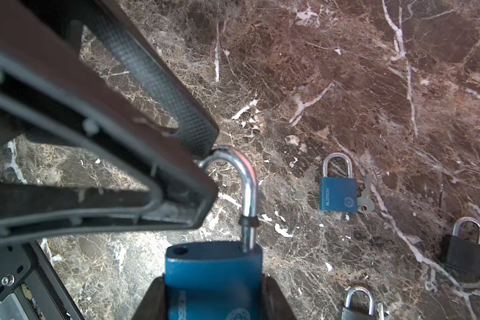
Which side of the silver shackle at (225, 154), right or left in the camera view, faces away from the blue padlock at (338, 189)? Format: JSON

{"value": "left"}

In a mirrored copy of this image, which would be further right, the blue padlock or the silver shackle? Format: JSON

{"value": "the silver shackle"}

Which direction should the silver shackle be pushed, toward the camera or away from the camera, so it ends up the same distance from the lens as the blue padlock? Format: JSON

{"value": "away from the camera"}

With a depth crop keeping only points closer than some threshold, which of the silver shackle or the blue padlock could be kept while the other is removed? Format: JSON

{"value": "the silver shackle"}

